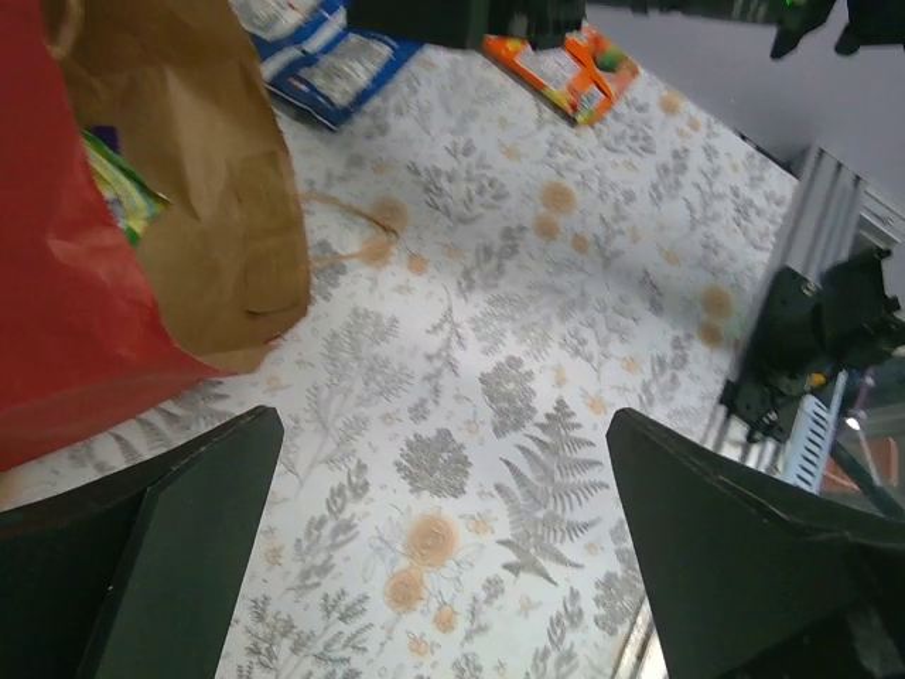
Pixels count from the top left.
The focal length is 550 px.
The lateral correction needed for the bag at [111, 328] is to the left.
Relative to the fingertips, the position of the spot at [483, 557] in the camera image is lower.
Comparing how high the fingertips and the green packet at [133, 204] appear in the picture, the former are lower.
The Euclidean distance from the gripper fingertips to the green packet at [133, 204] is 16 inches.
